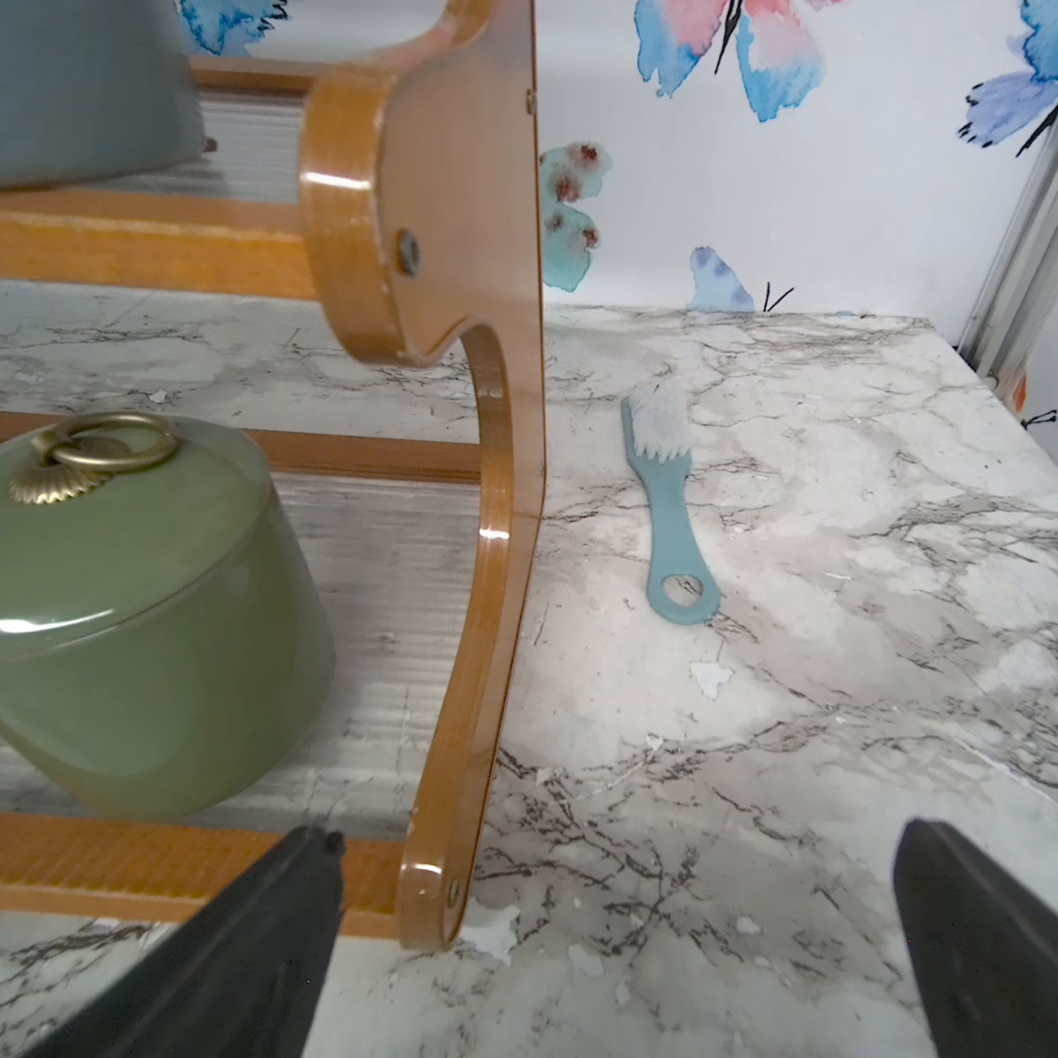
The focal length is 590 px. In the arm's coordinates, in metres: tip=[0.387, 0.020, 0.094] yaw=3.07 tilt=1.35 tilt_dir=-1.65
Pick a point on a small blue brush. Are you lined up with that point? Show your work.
Small blue brush: pixel (669, 512)
Where the gripper would land, going straight down: (589, 1021)
Error right in the image ≈ 0.034 m
Error up in the image ≈ 0.186 m
Image right, in the arm's axes = (cos(yaw), sin(yaw)) = (cos(3.07), sin(3.07)) = (-0.997, 0.072)
Image up, in the arm's axes = (-sin(yaw), cos(yaw)) = (-0.072, -0.997)
Move = error right · image right + error up · image up = 0.034 · (-0.997, 0.072) + 0.186 · (-0.072, -0.997) = (-0.047, -0.183) m
New position = tip + move = (0.387, 0.020) + (-0.047, -0.183) = (0.340, -0.163) m
Distance to move = √((-0.047)² + (-0.183)²) = 0.189 m
Lined up (within 0.02 m)? 0.189 ≥ 0.02, so no
